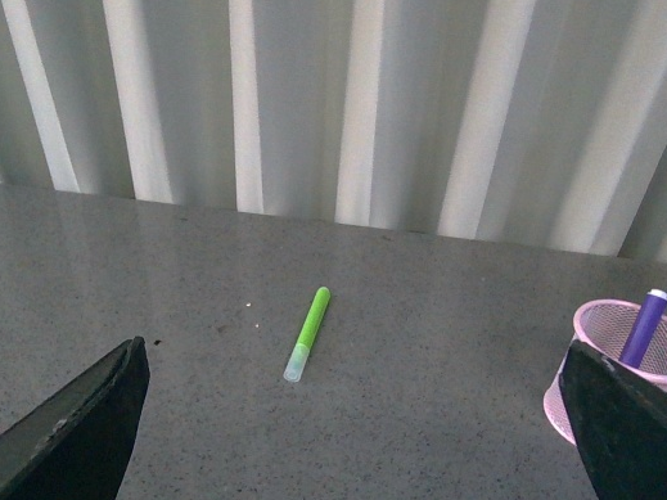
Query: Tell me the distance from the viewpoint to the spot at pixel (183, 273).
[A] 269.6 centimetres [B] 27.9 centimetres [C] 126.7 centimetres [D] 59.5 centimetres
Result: D
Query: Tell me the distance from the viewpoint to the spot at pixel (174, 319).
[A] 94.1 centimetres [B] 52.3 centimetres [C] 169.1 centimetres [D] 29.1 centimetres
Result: B
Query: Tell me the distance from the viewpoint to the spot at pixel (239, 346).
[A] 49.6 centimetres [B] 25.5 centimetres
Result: A
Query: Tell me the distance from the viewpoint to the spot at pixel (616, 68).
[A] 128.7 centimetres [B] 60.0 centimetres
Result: B
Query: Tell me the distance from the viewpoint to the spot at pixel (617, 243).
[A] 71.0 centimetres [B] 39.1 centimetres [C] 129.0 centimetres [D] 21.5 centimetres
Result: A
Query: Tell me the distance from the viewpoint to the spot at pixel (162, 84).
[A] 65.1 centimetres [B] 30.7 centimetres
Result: A
